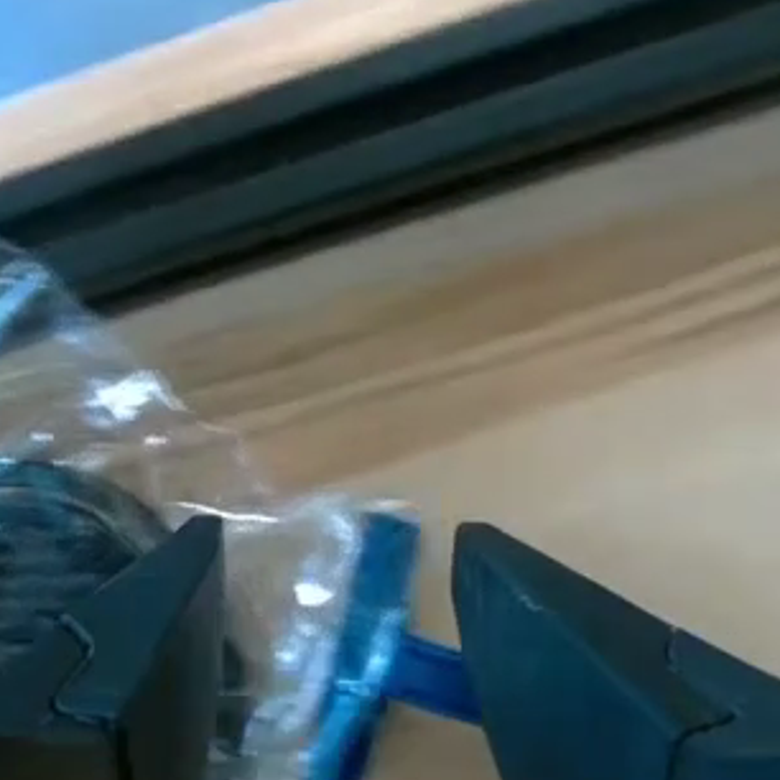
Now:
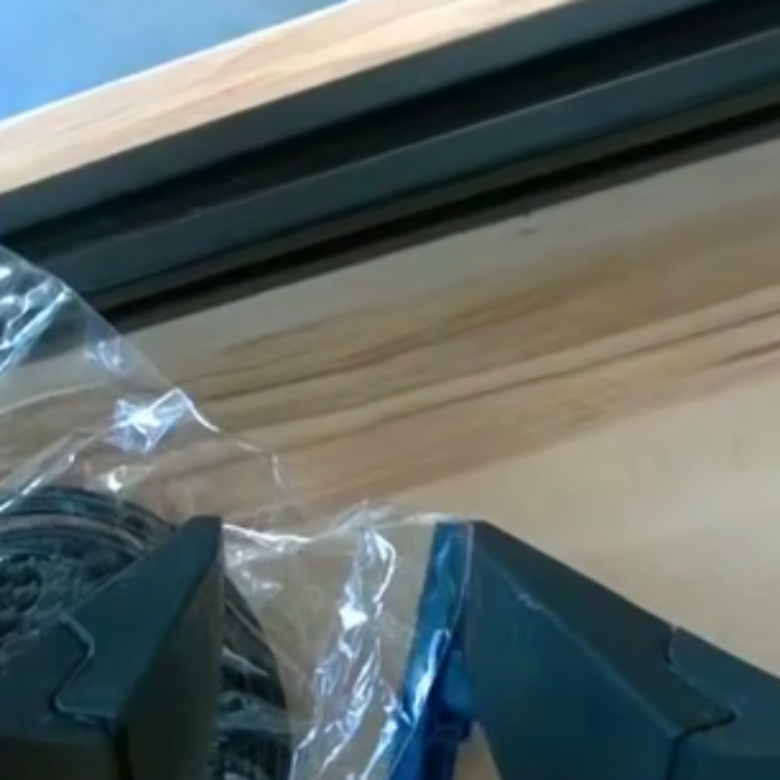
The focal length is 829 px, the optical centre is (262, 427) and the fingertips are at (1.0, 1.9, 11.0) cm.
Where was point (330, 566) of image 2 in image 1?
[291, 545]
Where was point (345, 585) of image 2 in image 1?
[303, 563]
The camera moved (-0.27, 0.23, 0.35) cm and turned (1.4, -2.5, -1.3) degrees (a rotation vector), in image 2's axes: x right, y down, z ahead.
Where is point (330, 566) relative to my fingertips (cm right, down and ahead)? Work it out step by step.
Same point in image 1: (291, 545)
Lens distortion: small
Without the rotation = (291, 545) rotated by (-1.4, 2.5, 1.3) degrees = (325, 567)
Disparity in x = 325 - 330 = -5 px, too small to triangulate
Depth by eye: about 12.1 cm
Right of the camera = (x - centre x) * depth / focal length = (330 - 262) * 12.1 / 829 = 1.0 cm
Down from the camera = (y - centre y) * depth / focal length = (566 - 427) * 12.1 / 829 = 2.0 cm
From the fingertips = (right, down, depth) - fingertips = (1.0, 2.0, 12.1) - (1.0, 1.9, 11.0) = (0.0, 0.1, 1.1) cm
If I closed now, would that point be between the fingertips? maybe
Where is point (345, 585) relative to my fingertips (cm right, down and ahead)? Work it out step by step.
Same point in image 1: (303, 563)
Lens distortion: small
Without the rotation = (303, 563) rotated by (-1.4, 2.5, 1.3) degrees = (336, 586)
Disparity in x = 336 - 345 = -9 px, too small to triangulate
Depth by eye: about 12.0 cm
Right of the camera = (x - centre x) * depth / focal length = (345 - 262) * 12.0 / 829 = 1.2 cm
Down from the camera = (y - centre y) * depth / focal length = (585 - 427) * 12.0 / 829 = 2.3 cm
From the fingertips = (right, down, depth) - fingertips = (1.2, 2.3, 12.0) - (1.0, 1.9, 11.0) = (0.2, 0.4, 1.0) cm
If I closed now, would that point be between the fingertips? maybe
